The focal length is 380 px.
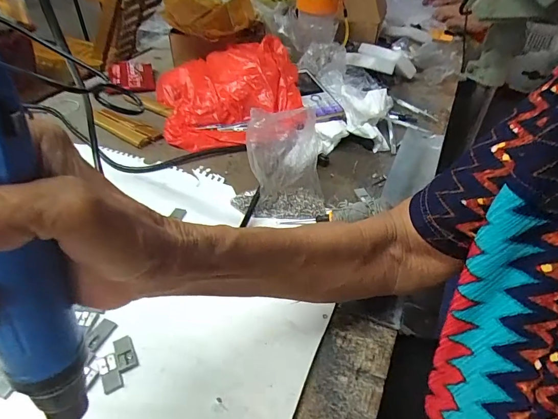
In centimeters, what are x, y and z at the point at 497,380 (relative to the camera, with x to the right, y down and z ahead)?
(12.8, 10.0, 22.4)

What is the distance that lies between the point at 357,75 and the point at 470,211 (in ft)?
1.536

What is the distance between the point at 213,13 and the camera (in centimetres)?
78.6

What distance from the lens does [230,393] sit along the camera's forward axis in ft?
0.894

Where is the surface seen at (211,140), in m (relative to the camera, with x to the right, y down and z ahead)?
(-0.096, -0.098, 0.543)

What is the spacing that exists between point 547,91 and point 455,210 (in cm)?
8.0

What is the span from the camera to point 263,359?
0.290 metres

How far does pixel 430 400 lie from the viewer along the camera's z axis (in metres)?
0.262

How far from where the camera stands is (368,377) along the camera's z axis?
0.289 m

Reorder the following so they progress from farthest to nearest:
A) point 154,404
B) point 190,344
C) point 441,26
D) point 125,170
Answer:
point 441,26 → point 125,170 → point 190,344 → point 154,404

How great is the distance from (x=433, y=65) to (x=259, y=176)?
0.475 meters

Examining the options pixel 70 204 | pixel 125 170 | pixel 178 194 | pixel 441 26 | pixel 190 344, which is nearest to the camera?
pixel 70 204

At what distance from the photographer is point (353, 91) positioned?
55.9 cm

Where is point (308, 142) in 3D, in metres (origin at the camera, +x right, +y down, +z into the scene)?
(0.033, -0.075, 0.430)

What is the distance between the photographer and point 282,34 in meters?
0.655

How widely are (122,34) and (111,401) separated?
1518 millimetres

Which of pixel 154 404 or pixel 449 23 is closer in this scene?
pixel 154 404

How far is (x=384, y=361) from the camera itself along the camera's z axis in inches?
11.79

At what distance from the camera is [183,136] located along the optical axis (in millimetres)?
545

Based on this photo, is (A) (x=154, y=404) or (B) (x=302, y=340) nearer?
(A) (x=154, y=404)

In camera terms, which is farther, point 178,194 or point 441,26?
point 441,26

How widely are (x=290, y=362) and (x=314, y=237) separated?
0.107 metres

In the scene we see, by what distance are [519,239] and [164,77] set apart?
2.002 ft
